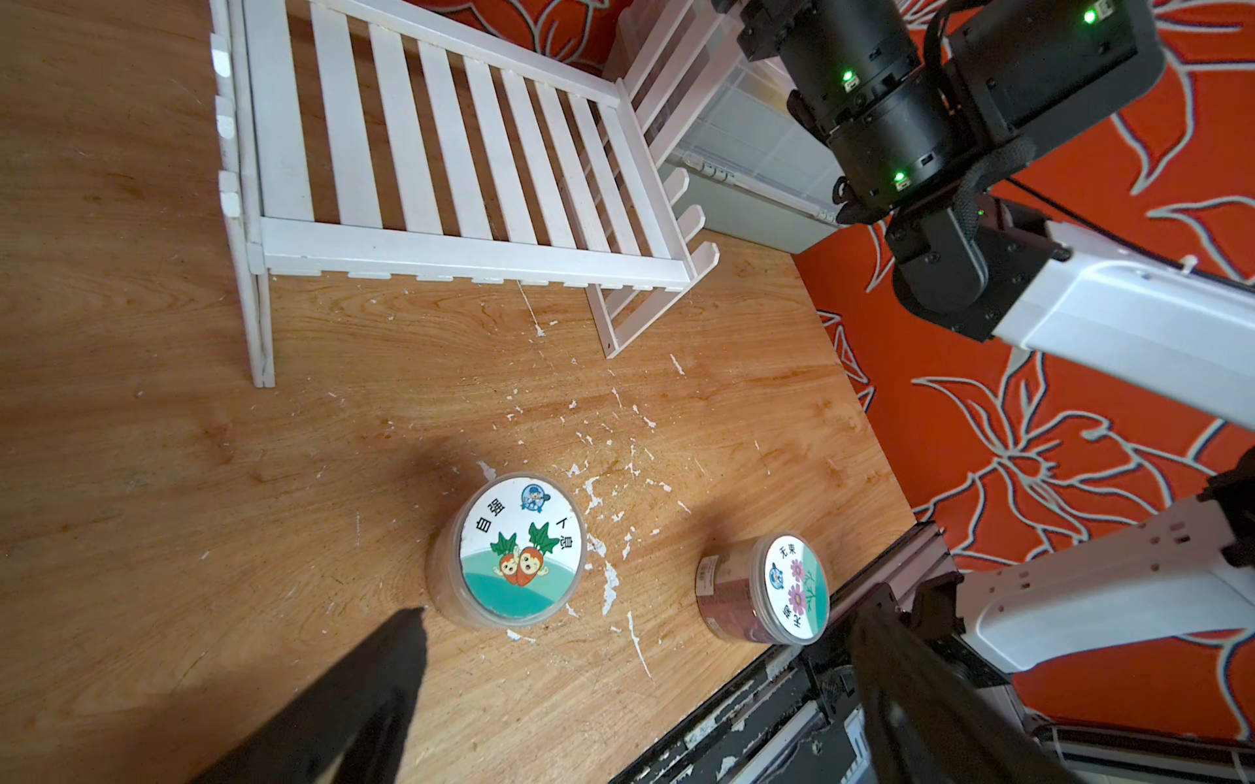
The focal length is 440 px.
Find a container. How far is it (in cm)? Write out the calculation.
Position in the image: (507, 556)
Endpoints: (457, 514), (565, 603)
Size in the image = √((565 - 457)² + (603 - 514)²) = 140 px
Real size ≈ 8.1 cm
Depth = focal length × real size / size in the image = 440 × 8.1 / 140 = 25.5 cm
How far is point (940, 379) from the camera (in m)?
0.694
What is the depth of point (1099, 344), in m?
0.236
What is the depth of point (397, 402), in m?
0.337
